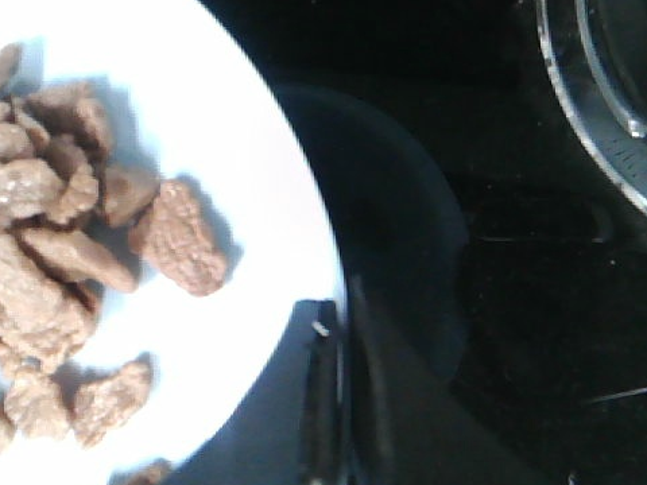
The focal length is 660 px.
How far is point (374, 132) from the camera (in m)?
0.200
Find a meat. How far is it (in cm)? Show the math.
Position in the image: (173, 236)
Edges: (149, 210), (226, 268)
Size in pixels = √((226 − 149)² + (268 − 210)²) = 96 px
Physical size ≈ 2.1 cm
Distance = focal length × physical size / size in pixels = 660 × 2.1 / 96 = 14.4 cm
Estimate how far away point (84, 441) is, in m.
0.146
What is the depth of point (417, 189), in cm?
19.8
